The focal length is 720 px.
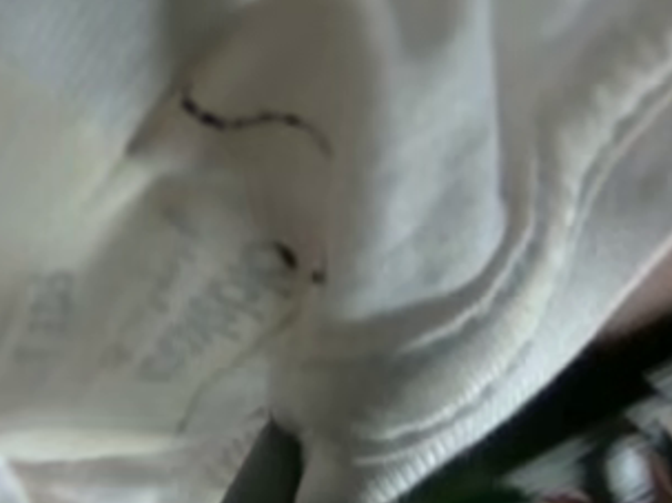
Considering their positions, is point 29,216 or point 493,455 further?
point 493,455

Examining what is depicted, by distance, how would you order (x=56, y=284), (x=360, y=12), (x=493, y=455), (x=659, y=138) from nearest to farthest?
1. (x=360, y=12)
2. (x=56, y=284)
3. (x=659, y=138)
4. (x=493, y=455)

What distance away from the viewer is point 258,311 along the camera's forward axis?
6.92 inches

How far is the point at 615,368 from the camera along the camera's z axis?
306 mm

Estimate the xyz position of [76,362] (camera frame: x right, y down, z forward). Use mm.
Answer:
(-62, 26, 172)

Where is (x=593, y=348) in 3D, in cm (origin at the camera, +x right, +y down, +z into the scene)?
(10.6, 4.0, 30.6)

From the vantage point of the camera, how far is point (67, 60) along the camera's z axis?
0.122 m

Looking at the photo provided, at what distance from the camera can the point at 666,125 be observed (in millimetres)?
202

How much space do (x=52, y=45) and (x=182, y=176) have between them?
40 mm

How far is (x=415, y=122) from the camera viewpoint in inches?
5.58

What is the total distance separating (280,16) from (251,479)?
0.277 ft

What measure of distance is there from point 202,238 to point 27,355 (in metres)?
0.049

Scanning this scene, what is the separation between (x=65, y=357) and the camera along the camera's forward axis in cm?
17.0

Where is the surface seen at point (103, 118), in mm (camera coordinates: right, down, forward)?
(-44, -25, 133)

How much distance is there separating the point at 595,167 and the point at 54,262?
138mm

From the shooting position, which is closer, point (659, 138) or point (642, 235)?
point (659, 138)

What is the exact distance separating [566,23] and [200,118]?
0.087m

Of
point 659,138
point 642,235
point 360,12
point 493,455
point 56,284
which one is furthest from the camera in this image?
point 493,455

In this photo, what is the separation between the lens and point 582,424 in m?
0.294

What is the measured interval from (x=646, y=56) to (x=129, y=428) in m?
0.161

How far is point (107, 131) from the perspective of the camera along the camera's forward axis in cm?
13.5

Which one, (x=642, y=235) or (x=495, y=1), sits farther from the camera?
(x=642, y=235)

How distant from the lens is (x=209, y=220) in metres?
0.158
